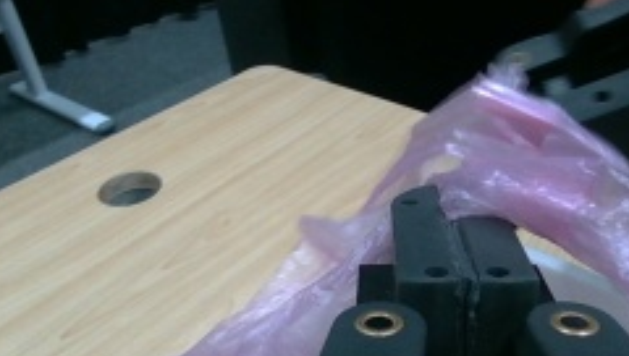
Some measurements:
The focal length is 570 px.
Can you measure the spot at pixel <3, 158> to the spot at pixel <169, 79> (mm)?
606 mm

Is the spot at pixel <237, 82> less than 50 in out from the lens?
yes

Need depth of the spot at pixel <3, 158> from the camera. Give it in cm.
184.4 cm

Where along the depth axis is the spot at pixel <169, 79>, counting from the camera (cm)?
219.1 cm

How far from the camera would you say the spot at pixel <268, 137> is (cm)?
54.8 cm

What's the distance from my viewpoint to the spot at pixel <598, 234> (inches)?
3.6 in

